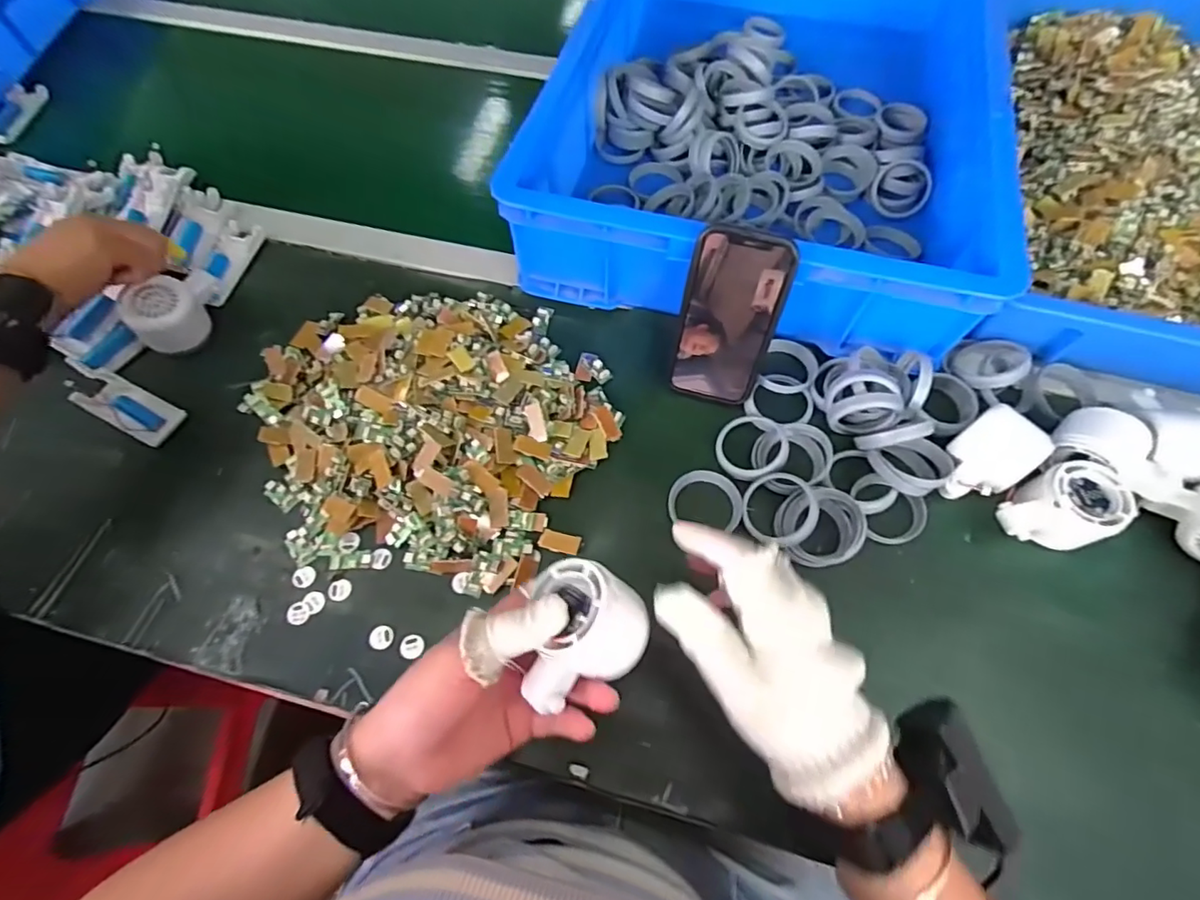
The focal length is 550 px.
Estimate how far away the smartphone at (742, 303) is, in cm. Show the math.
Opposite edges: (752, 231), (710, 399)
True span across the line of sight: about 14.1 cm
Span in the image = sqrt((752 - 710)^2 + (399 - 231)^2) = 173 px
Depth = focal length * true span / span in the image = 550 * 14.1 / 173 = 44.8 cm
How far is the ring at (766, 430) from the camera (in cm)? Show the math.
Opposite edges: (714, 448), (790, 448)
True span across the line of sight: about 6.3 cm
Span in the image = 790 - 714 = 76 px
Depth = focal length * true span / span in the image = 550 * 6.3 / 76 = 45.6 cm
